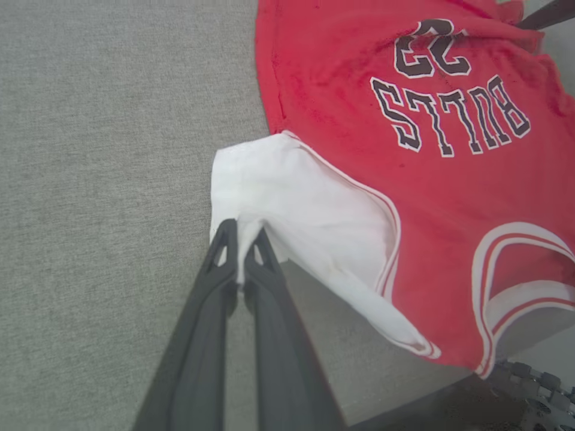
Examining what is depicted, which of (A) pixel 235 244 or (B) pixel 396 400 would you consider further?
(B) pixel 396 400

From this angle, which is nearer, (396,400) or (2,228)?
(2,228)

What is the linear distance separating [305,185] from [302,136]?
42 mm

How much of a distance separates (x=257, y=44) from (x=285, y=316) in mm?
231

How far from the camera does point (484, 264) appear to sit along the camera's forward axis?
227 mm

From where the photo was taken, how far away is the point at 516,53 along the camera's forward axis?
31.5cm

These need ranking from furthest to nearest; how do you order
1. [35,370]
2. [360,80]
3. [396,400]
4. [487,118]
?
[487,118] > [360,80] > [396,400] > [35,370]

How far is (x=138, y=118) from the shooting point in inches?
7.27

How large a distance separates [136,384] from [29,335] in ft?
0.201

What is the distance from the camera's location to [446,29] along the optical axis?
0.285 meters

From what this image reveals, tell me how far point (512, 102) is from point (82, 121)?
14.46 inches

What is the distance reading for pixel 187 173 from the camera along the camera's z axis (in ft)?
0.598

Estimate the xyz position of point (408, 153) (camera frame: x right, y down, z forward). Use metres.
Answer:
(0.092, -0.048, 0.235)

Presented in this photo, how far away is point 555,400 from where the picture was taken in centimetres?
44.2

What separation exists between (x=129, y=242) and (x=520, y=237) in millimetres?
279

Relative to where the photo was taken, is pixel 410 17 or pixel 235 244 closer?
pixel 235 244

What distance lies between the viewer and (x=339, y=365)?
0.189 metres

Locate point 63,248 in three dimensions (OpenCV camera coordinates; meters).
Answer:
(-0.124, 0.019, 0.149)

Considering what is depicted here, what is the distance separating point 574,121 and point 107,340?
1.408ft

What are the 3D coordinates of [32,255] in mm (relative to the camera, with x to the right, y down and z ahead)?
(-139, 22, 143)

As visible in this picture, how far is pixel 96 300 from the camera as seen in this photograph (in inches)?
5.84

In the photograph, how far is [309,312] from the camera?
18.6cm

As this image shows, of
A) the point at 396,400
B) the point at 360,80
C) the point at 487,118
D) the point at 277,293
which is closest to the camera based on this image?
the point at 277,293
